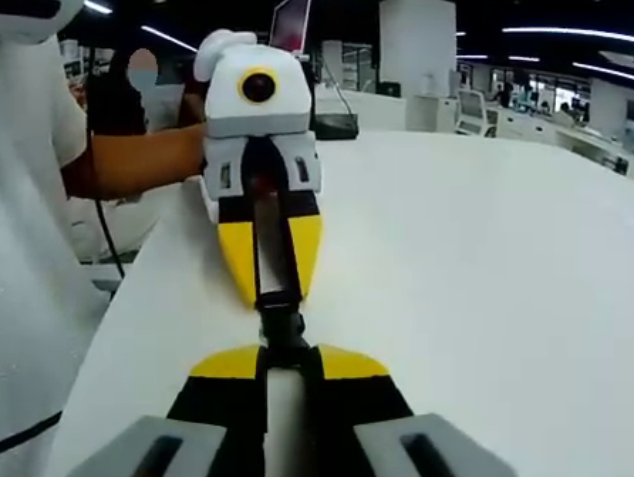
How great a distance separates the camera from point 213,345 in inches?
5.02

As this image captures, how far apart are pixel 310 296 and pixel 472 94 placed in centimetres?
349.0

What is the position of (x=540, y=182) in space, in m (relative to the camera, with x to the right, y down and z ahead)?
(0.355, -0.080, 0.369)

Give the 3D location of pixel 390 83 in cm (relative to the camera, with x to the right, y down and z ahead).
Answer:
(125.8, -253.3, 437.7)

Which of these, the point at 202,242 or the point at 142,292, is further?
the point at 202,242

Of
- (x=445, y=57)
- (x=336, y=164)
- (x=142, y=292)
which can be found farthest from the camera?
(x=445, y=57)

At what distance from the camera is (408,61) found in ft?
13.004

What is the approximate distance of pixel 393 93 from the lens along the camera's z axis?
4386mm

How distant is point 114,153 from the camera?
11.10 inches

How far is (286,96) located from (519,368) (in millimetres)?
215

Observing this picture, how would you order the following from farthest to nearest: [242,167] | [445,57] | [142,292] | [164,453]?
1. [445,57]
2. [242,167]
3. [142,292]
4. [164,453]

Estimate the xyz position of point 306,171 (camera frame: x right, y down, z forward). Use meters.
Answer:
(-0.007, -0.045, 0.198)

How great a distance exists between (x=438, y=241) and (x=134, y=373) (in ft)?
0.714

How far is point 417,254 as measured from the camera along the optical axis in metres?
0.206

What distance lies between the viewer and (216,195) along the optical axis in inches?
7.05

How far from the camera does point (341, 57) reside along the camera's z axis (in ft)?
16.684

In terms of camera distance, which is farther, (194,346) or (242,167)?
(242,167)

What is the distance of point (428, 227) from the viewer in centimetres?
24.1

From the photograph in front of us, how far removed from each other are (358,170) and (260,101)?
0.213m

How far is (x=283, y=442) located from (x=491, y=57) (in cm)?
628.5

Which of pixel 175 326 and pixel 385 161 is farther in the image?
pixel 385 161

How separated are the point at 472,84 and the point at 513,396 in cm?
622.3

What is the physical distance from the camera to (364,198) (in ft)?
0.959
